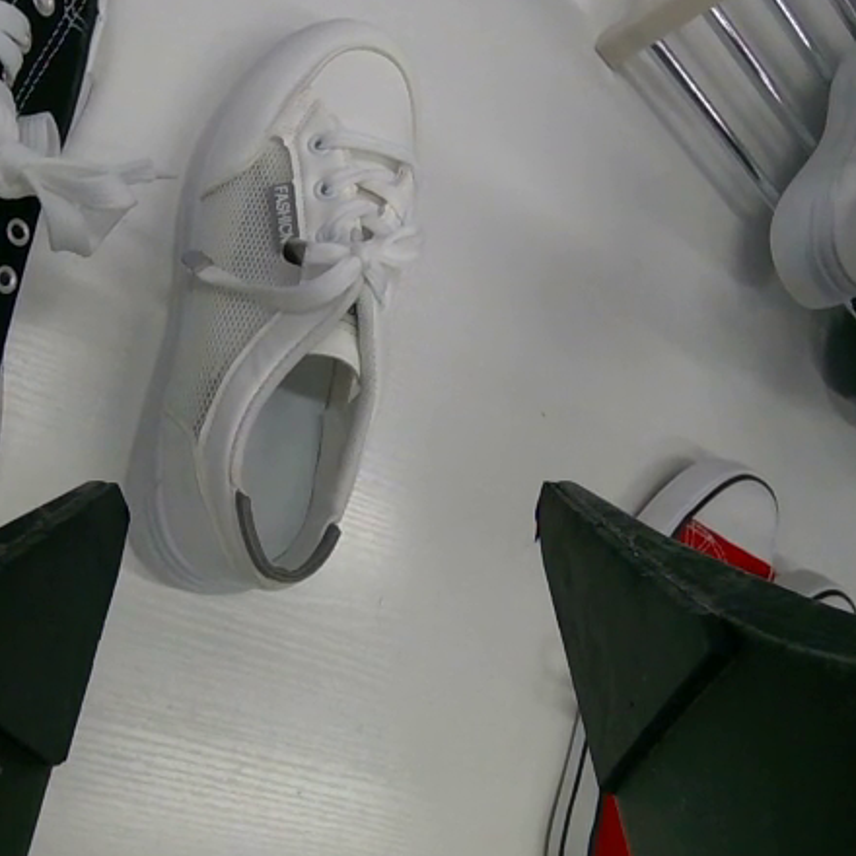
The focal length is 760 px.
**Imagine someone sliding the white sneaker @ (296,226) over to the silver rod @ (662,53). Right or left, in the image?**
Right

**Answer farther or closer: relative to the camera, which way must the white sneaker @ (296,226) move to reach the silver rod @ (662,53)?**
Farther

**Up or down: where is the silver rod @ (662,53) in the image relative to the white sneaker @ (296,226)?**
Up

